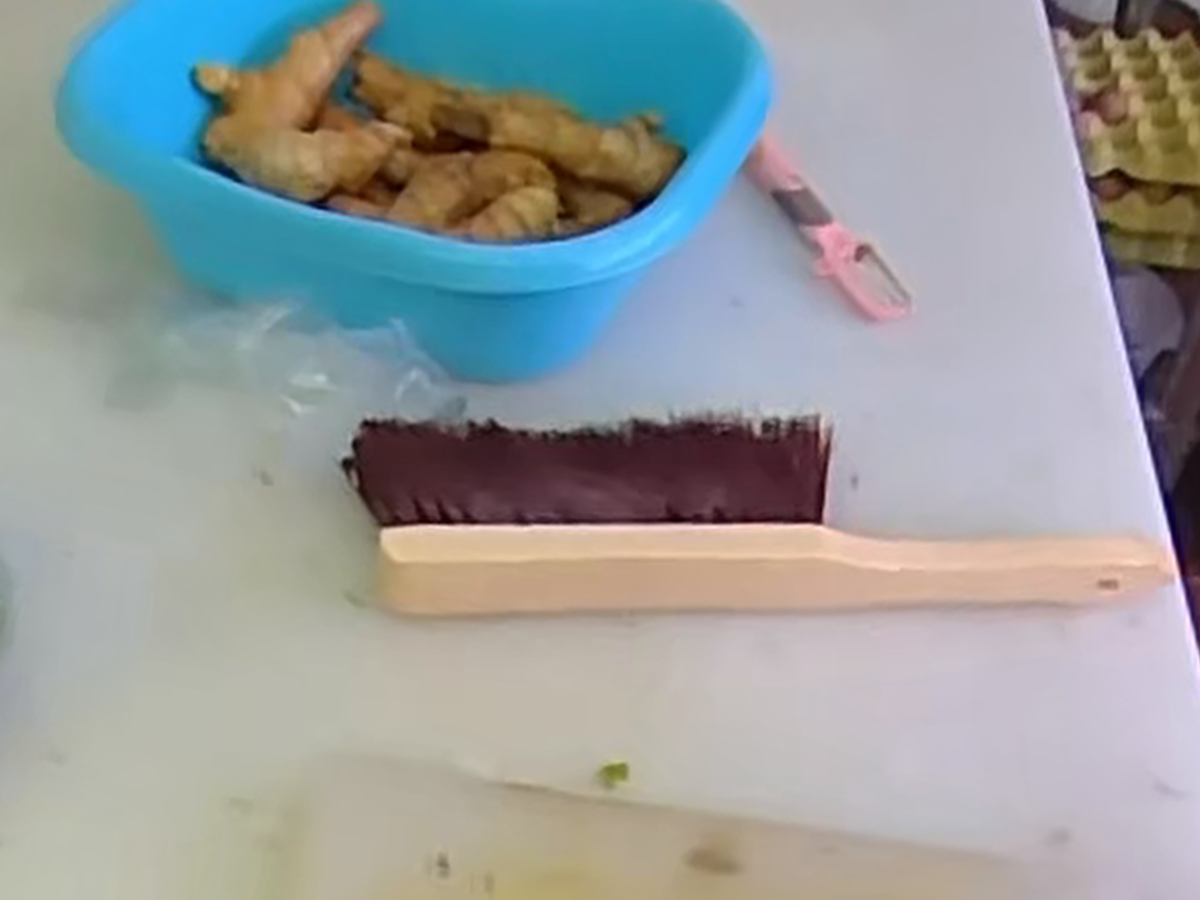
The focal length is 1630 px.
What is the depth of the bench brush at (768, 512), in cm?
70.0
